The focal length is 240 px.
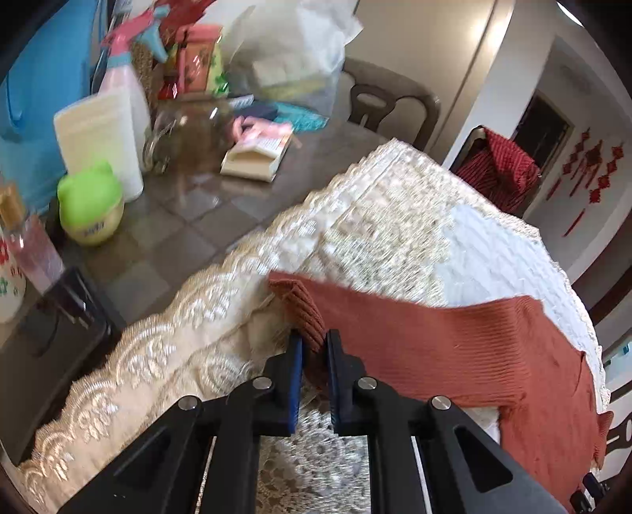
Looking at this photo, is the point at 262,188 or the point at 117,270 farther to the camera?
the point at 262,188

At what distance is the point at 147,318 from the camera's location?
113 mm

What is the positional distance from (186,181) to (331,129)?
0.338m

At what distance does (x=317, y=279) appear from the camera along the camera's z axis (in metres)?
0.155

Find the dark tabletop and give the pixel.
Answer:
[178,222]

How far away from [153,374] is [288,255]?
0.116m

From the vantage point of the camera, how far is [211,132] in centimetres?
21.1

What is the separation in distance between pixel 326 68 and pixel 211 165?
44.8 centimetres

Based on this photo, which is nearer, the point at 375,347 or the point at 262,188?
the point at 375,347

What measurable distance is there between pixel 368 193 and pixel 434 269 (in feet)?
0.380

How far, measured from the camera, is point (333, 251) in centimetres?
18.3

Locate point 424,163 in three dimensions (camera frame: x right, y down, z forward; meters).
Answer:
(0.230, -0.224, 0.429)

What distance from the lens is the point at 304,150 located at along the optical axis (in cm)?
31.0

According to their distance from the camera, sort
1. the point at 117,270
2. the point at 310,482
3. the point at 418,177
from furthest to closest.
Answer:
the point at 418,177 → the point at 117,270 → the point at 310,482

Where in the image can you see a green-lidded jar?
(91, 206)

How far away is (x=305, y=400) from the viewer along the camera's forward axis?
10.8cm

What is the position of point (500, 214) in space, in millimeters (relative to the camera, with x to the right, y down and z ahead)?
(385, -117, 380)

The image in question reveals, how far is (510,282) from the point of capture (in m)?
0.233

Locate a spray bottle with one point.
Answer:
(136, 89)

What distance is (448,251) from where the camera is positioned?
8.76 inches
